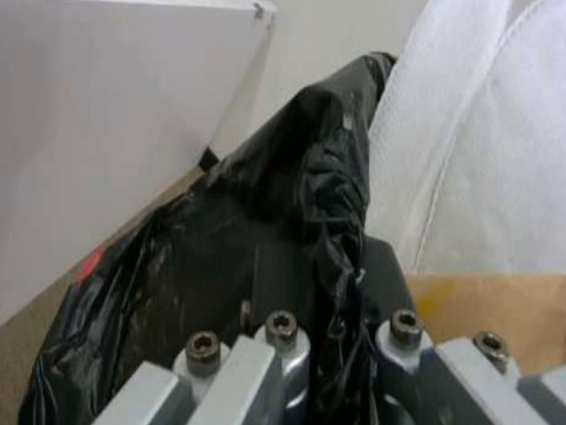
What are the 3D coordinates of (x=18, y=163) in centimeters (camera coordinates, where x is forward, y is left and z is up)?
(36.5, 24.9, 3.4)

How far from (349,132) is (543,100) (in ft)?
0.376

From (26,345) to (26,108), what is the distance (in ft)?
1.086

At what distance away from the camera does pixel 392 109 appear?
0.150 m

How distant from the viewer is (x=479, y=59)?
0.178 meters

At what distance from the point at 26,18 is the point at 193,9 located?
0.875 ft

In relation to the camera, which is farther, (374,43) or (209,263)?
(374,43)

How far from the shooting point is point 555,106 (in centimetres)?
18.5

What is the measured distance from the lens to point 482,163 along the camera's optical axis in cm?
18.6

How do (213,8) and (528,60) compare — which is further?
(213,8)

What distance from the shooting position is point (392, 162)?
156 mm

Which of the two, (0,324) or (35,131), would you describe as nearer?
(35,131)

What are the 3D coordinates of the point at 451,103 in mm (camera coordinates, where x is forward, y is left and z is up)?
(175, -75, 36)

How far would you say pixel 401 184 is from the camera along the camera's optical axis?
6.41 inches

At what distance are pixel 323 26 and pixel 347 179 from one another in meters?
0.881

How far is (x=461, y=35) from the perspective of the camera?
16.4 centimetres

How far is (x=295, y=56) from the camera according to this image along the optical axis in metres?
0.972
